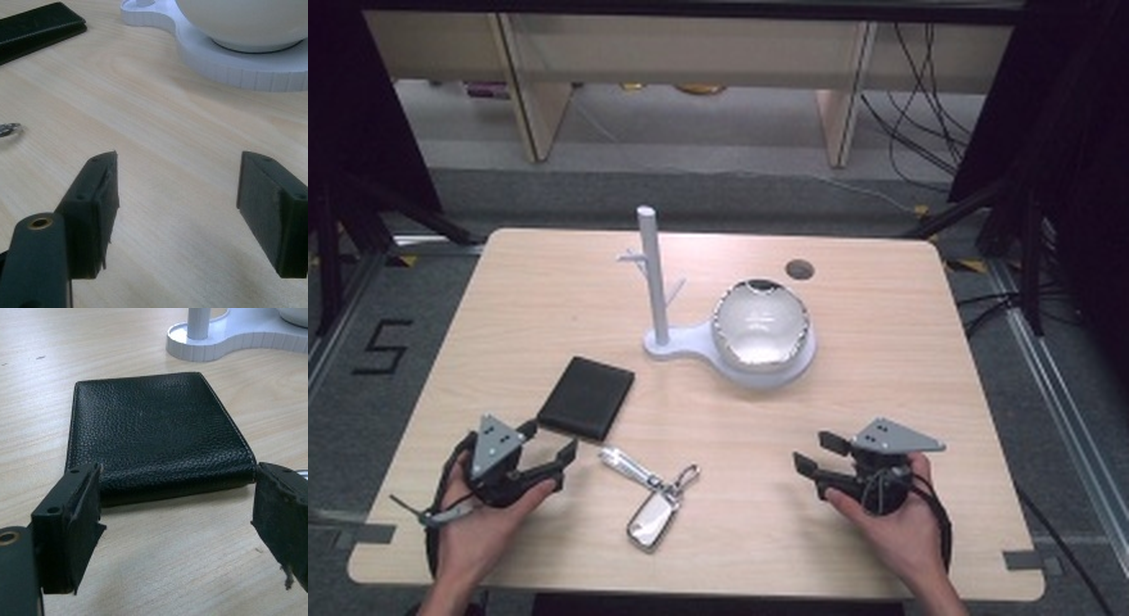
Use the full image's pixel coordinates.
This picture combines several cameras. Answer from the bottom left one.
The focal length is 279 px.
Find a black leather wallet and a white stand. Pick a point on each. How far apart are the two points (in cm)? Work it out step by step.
Black leather wallet: at (159, 434), depth: about 16.0 cm
White stand: at (268, 338), depth: about 26.7 cm
Offset across the image: about 15.0 cm
Depth offset = 26.7 - 16.0 = 10.7 cm
Distance = sqrt(offset across the image^2 + depth offset^2) = sqrt(15.0^2 + 10.7^2) = 18.4 cm
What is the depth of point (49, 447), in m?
0.17
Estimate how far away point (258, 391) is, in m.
0.21
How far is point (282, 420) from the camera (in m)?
0.19
